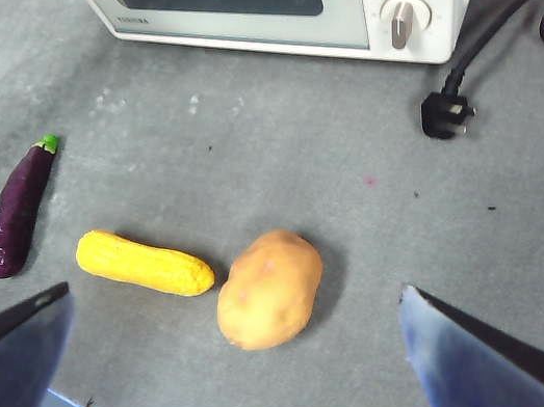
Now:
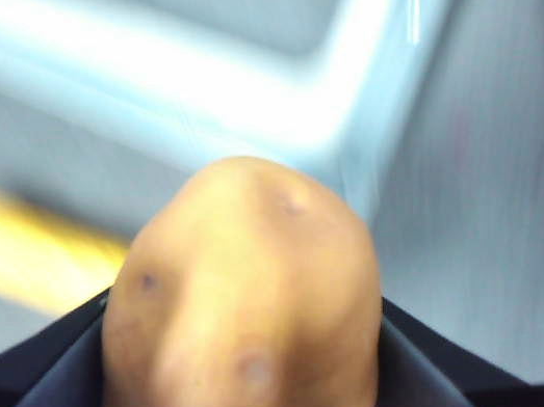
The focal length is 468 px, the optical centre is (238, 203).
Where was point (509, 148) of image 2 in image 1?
[396, 181]
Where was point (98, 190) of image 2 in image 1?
[166, 227]
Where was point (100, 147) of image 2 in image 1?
[168, 204]
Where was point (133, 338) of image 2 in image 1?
moved
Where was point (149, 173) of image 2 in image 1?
[195, 215]
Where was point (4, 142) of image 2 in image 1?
[115, 207]
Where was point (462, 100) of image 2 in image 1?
[368, 159]
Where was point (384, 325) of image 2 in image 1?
on the gripper
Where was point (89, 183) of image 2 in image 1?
[161, 224]
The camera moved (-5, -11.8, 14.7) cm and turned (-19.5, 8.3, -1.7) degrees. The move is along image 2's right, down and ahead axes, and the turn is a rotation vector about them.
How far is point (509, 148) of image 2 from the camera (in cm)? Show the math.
Match in image 1: (396, 181)
Lens distortion: small
With the camera's turn undone = (396, 181) rotated by (19.5, -8.3, 1.7) degrees = (335, 20)
Disparity in x = 335 − 509 = -174 px
Pixels from centre = 335 − 238 = 97 px
Depth = (focal length × move right − pixels from centre × move ahead) / disparity = (468 × (-5) − 97 × 14.7) / (-174) = (-2340 − 1425.9) / (-174) = -3765.9 / (-174) = 21.6 cm
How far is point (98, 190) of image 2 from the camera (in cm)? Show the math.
Match in image 1: (166, 227)
Lens distortion: small
With the camera's turn undone = (166, 227) rotated by (19.5, -8.3, 1.7) degrees = (91, 58)
Disparity in y = 58 − 190 = -132 px
Pixels from centre = 58 − 203 = -145 px
Depth = (focal length × move down − pixels from centre × move ahead) / disparity = (468 × (-11.8) − (-145) × 14.7) / (-132) = (-5522.4 − (-2131.5)) / (-132) = -3390.9 / (-132) = 25.7 cm
